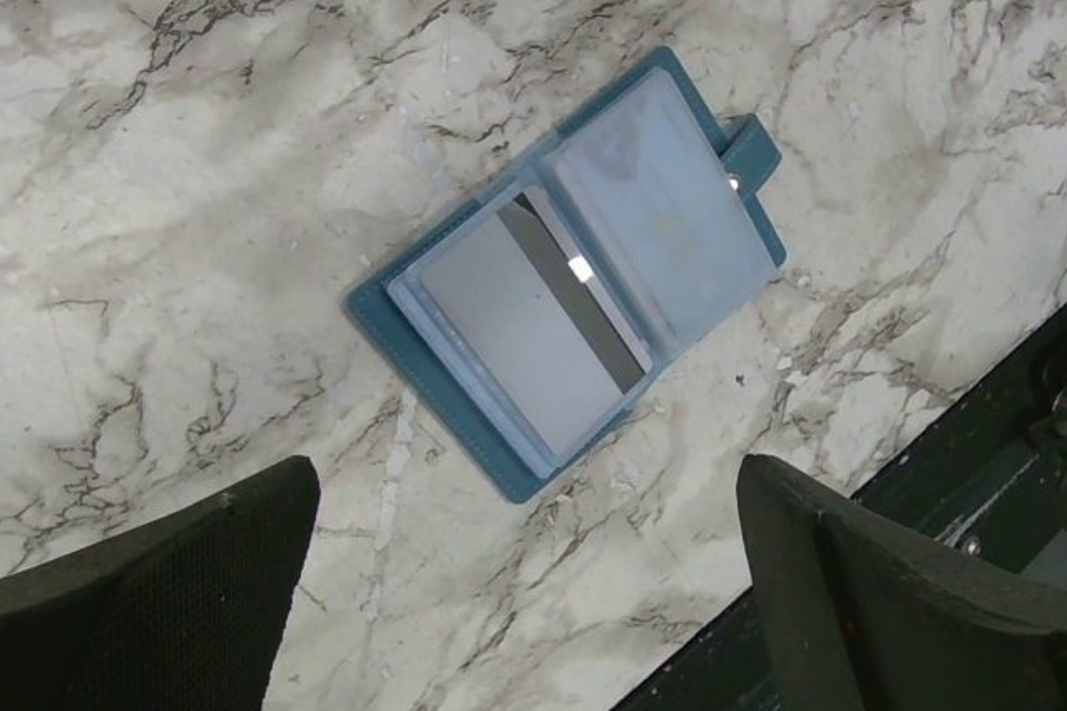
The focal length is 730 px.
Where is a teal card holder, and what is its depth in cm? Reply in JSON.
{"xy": [626, 191], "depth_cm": 26.5}
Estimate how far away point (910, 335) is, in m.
0.36
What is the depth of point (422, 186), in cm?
25.1
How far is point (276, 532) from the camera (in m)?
0.13
